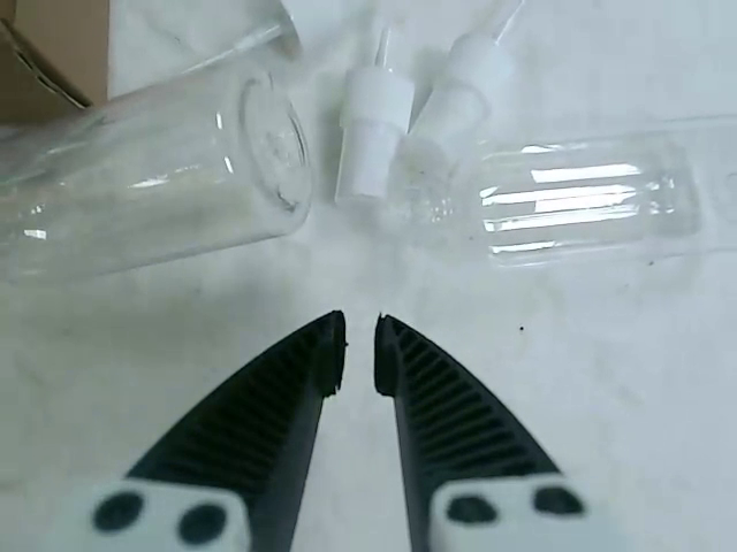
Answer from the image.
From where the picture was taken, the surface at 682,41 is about 20 centimeters away.
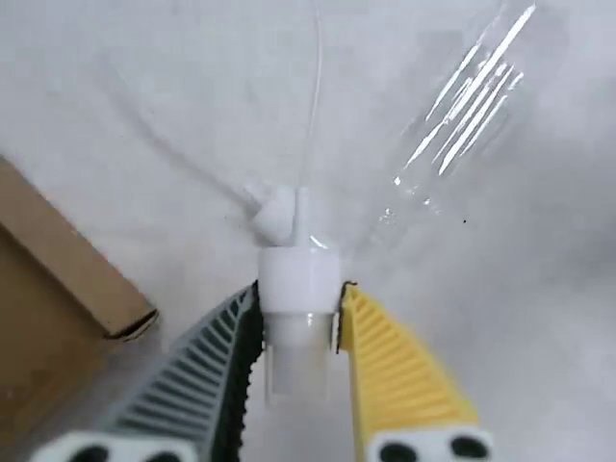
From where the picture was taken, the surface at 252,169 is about 21 centimeters away.
